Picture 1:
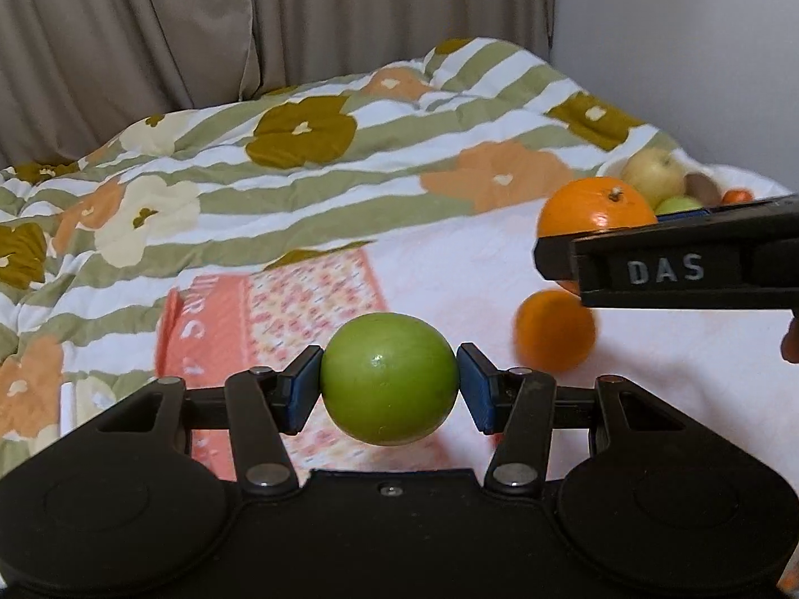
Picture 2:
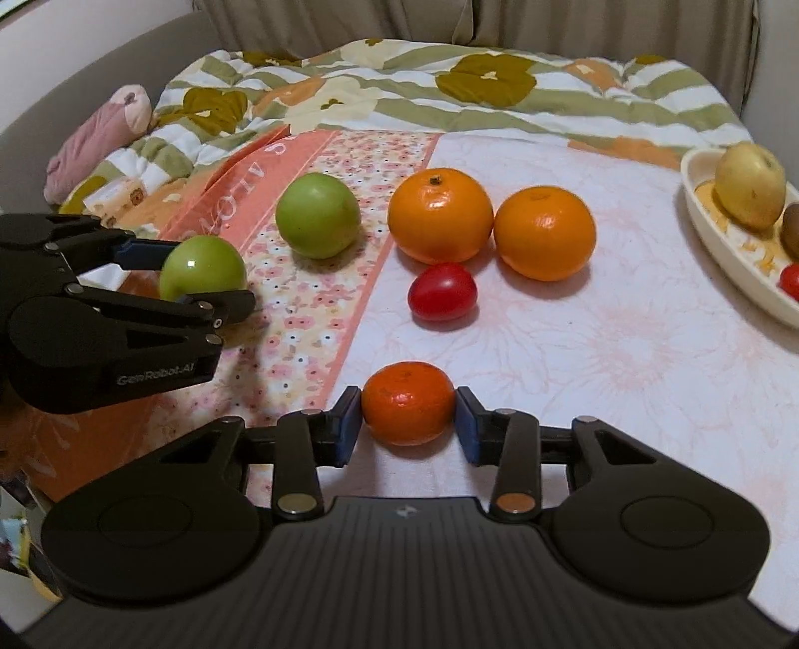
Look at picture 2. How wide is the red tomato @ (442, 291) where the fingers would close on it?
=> Roughly 3.6 cm
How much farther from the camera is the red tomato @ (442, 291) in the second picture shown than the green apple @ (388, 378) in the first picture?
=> 6.3 cm
